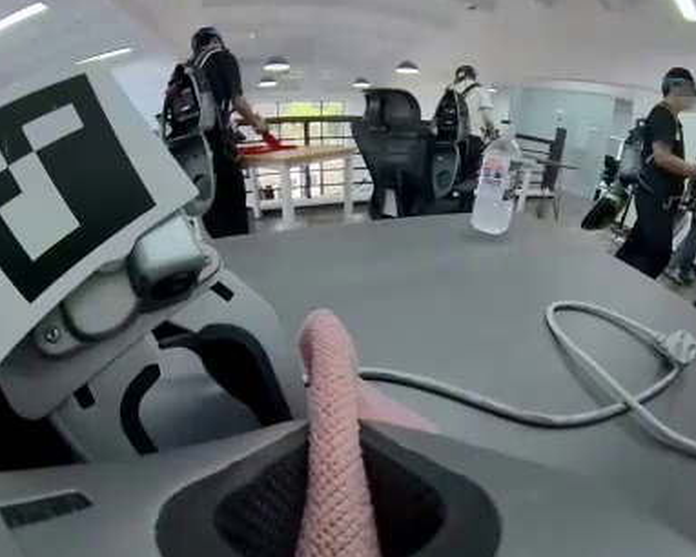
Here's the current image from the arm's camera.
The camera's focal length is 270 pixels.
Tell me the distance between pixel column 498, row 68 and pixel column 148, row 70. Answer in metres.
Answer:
6.099 metres
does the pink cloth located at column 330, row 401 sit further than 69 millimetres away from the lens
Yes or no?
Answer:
yes
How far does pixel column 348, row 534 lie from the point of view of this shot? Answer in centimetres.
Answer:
5.9 centimetres
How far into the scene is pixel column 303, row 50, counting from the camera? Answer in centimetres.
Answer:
395.9 centimetres
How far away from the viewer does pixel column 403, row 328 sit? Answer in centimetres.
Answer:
26.4 centimetres
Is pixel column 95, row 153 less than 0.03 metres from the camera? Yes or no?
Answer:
no
